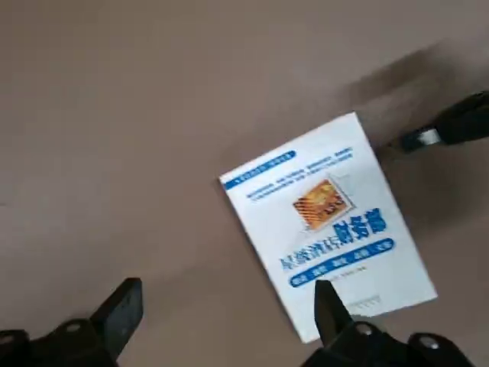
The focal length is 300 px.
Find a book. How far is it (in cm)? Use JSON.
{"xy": [315, 204], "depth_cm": 34.3}
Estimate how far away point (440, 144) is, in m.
0.395
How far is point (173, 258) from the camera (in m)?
0.359
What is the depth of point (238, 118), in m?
0.359
